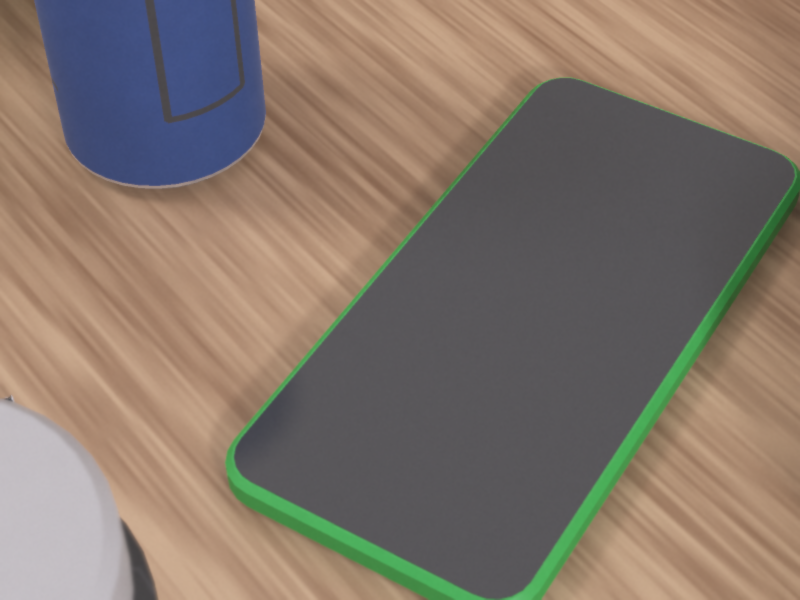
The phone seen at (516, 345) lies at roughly 15.0 in from the camera.
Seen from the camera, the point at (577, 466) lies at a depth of 14.1 in.
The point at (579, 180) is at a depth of 16.4 in.
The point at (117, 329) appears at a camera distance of 15.7 in.
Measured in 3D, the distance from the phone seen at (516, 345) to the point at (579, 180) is 2.2 in.
